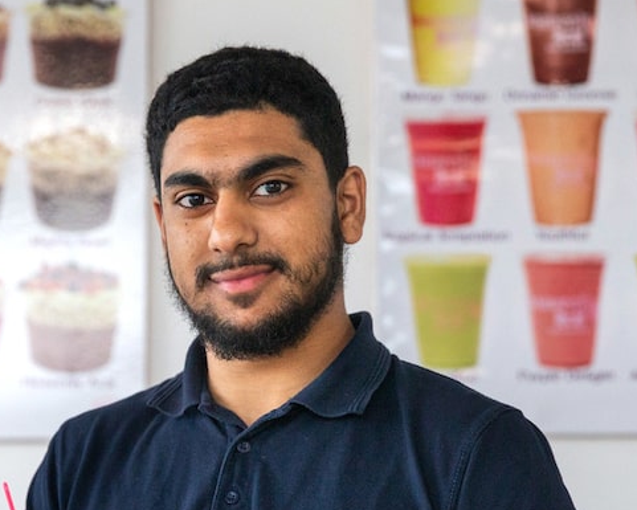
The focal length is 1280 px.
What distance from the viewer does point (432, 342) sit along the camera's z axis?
2.00 m

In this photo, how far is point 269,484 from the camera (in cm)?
113

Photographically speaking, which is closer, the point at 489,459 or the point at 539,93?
the point at 489,459

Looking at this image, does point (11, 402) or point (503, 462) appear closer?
point (503, 462)

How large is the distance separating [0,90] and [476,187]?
77cm

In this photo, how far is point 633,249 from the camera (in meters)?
2.04

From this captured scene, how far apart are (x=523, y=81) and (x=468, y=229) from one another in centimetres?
25

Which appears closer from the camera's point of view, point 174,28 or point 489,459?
point 489,459

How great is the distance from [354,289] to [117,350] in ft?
1.26

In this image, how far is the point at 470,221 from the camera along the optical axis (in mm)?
2033

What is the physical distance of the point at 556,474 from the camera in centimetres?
113

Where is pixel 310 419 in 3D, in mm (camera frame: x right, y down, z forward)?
(-7, 151, 1168)

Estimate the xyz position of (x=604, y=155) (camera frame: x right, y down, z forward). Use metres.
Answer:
(0.45, -0.16, 2.06)

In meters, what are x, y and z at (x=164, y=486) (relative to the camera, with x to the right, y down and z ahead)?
(-0.14, 0.22, 1.18)

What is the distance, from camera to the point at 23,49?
6.66 feet

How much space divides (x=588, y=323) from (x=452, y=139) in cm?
36

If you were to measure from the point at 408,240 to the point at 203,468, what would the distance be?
912mm

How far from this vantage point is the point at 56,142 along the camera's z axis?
2.02 m

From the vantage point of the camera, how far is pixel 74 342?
1980 millimetres

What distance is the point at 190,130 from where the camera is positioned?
1202 mm

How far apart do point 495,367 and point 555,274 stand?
17cm
